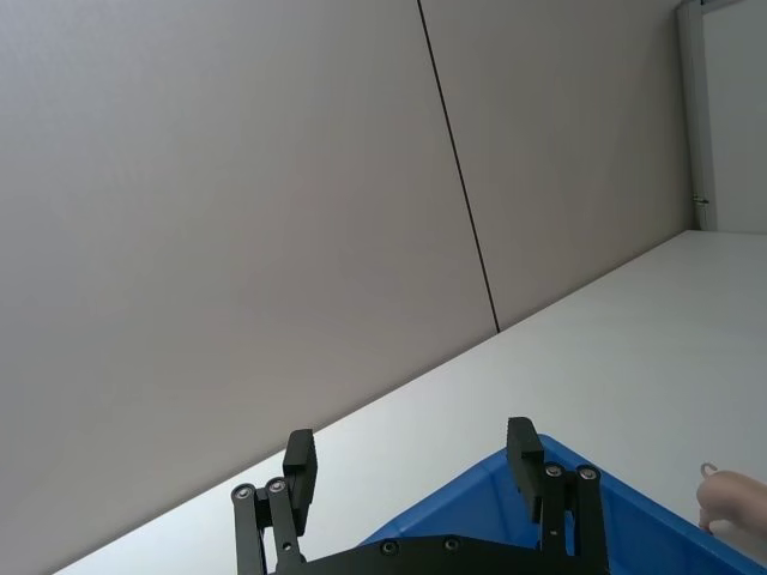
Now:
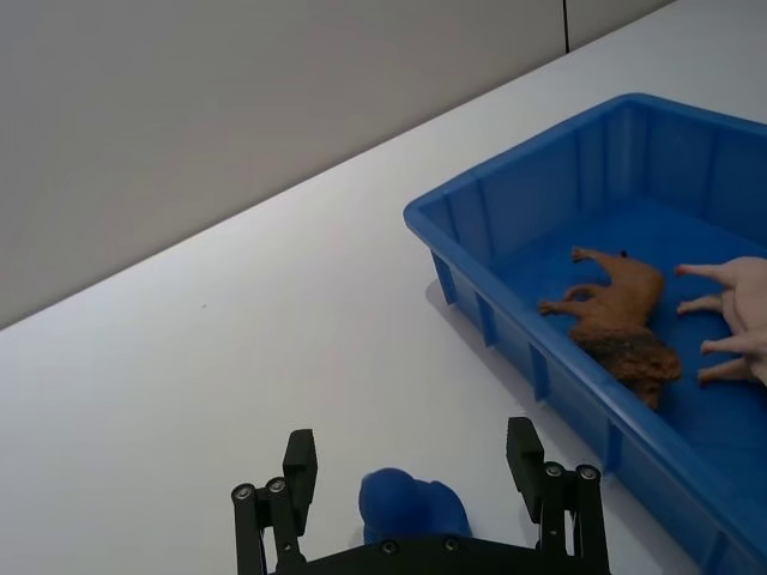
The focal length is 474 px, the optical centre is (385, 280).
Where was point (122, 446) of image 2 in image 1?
out of view
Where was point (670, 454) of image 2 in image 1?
out of view
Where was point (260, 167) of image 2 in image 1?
[210, 454]
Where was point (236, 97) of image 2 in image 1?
[193, 394]
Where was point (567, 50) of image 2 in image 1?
[497, 330]
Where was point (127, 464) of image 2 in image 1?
out of view
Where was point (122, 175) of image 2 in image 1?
[67, 476]
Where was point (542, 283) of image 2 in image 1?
out of view
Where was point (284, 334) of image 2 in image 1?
out of view
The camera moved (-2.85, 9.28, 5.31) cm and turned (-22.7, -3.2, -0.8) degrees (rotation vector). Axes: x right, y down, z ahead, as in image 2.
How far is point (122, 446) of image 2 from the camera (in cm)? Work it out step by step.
Match in image 1: out of view, so can't triangulate
Estimated depth: about 29.4 cm
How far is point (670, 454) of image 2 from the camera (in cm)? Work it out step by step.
Match in image 1: out of view, so can't triangulate
Estimated depth: about 13.8 cm
